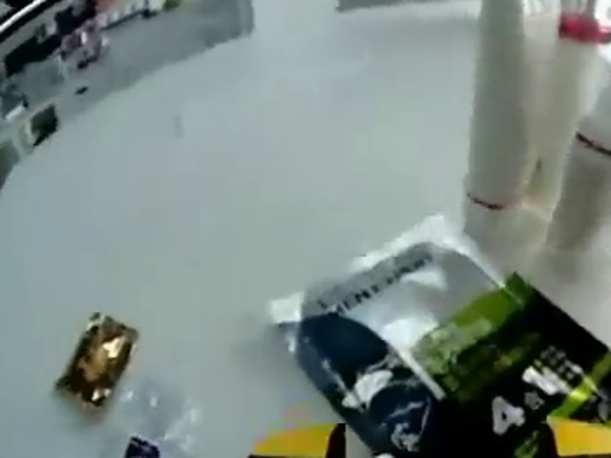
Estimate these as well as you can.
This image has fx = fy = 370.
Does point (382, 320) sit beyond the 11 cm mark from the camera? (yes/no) Yes
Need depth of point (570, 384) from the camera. 11.4 cm
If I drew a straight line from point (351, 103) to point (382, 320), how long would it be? 28.0 cm
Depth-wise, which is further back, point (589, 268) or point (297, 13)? Point (297, 13)
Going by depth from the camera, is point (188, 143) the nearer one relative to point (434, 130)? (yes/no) No
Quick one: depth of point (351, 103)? 38.3 cm
